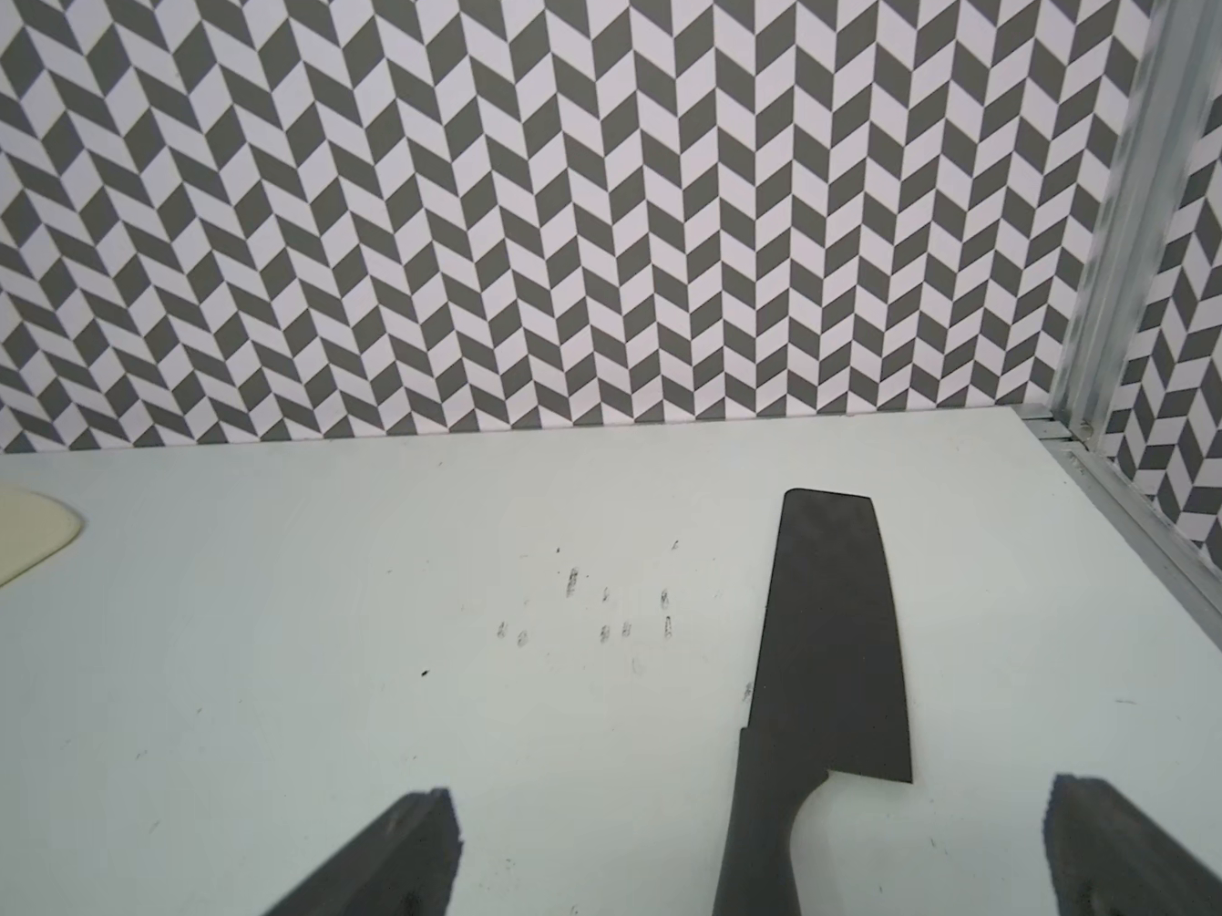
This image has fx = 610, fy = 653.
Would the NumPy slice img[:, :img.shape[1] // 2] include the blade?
No.
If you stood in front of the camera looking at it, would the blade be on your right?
No.
